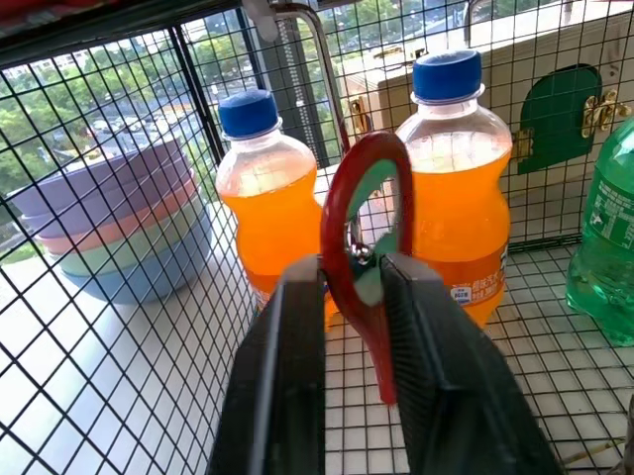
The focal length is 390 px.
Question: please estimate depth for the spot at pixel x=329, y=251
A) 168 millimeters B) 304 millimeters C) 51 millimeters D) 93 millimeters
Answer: D

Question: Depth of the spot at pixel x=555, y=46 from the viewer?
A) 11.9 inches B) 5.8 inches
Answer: A

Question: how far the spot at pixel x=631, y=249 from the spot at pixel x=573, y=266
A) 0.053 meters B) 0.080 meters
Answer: A

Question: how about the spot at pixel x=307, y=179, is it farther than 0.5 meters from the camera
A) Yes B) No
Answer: B

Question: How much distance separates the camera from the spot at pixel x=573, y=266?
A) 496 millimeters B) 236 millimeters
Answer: B

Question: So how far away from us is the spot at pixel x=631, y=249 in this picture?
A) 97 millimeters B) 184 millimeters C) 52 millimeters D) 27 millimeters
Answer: B

